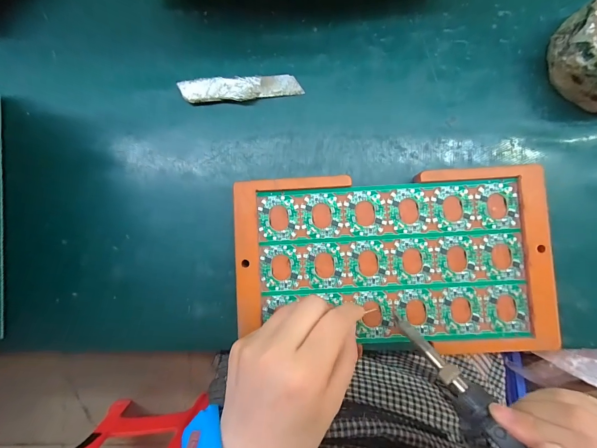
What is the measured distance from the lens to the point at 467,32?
0.25m

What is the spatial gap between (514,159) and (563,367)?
1.904ft

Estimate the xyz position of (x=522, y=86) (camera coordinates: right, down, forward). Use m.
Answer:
(0.185, -0.113, 0.251)

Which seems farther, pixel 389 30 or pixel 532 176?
pixel 389 30

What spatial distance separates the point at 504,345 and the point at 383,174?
160mm

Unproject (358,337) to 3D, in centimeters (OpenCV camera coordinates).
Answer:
(4.7, 8.8, 23.4)

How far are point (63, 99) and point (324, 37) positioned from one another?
0.768ft

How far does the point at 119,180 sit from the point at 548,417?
32.8 cm

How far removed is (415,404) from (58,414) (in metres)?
1.28

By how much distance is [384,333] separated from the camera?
0.23m

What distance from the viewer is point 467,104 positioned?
252 millimetres

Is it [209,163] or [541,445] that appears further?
[209,163]

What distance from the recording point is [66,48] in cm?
27.4

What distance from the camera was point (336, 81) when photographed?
0.842 feet

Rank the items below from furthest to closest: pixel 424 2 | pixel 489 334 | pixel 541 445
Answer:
pixel 424 2 → pixel 489 334 → pixel 541 445

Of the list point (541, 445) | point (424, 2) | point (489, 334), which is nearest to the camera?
point (541, 445)

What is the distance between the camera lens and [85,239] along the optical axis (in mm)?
258

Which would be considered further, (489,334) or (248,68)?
(248,68)

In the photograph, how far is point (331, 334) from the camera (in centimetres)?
17.8

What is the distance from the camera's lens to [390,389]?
30.7 centimetres

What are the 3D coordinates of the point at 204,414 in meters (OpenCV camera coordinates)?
(-0.061, 0.122, 0.195)

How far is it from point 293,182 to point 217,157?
0.236 feet

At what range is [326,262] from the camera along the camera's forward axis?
0.24 metres
